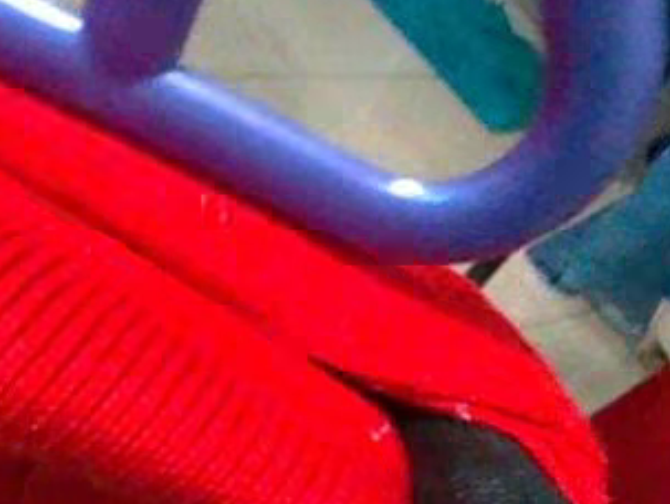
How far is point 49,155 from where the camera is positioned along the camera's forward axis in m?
0.062

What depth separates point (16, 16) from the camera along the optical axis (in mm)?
63

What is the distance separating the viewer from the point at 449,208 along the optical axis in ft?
0.218

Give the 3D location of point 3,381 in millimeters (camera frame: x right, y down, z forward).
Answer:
(-21, 8, 54)

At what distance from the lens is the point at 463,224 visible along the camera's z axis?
67 mm

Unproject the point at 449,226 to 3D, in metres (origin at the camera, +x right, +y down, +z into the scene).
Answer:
(0.008, -0.002, 0.067)

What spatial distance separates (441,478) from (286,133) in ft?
0.091

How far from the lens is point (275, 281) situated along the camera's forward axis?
6.5cm

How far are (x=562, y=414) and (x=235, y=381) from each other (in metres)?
0.034

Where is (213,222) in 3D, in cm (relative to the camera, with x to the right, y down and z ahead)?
(-0.9, -0.2, 6.4)

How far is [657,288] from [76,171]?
21.78 inches

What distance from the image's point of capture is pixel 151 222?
2.46 inches

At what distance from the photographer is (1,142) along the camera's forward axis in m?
0.062

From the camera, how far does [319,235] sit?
0.223ft

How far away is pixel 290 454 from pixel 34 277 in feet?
0.065

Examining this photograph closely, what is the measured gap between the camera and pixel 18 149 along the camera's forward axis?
0.062 meters

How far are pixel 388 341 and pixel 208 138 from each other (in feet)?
0.067
